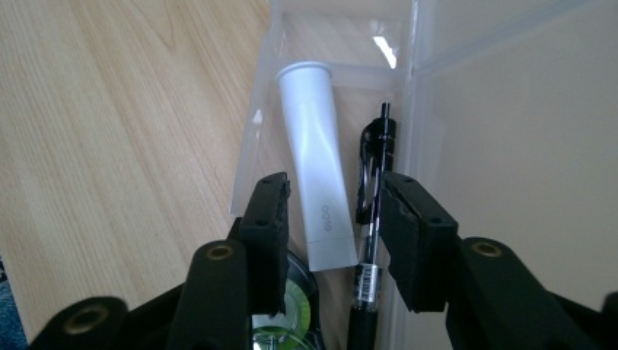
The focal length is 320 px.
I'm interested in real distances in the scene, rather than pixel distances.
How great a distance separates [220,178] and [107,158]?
2.47 inches

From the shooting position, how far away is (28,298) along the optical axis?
154 mm

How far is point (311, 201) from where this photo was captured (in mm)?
136

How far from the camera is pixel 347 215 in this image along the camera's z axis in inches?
5.34

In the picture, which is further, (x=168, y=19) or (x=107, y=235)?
(x=168, y=19)

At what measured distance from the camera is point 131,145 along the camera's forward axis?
165 mm

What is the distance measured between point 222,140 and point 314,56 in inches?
2.58

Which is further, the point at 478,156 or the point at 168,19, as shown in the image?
the point at 168,19

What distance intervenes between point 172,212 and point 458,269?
0.439 ft

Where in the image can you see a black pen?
(373, 212)

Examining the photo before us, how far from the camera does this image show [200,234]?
154 mm

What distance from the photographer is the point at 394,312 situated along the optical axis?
14.1 cm

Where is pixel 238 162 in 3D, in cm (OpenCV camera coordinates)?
(-3.5, -0.6, 16.0)

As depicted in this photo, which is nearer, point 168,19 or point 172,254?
point 172,254

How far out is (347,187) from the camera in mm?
154

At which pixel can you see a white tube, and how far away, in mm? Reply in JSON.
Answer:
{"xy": [317, 175], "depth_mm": 136}

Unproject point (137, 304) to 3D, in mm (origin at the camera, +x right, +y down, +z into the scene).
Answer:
(-81, 62, 150)

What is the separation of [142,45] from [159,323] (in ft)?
0.545

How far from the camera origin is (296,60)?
16.8 centimetres
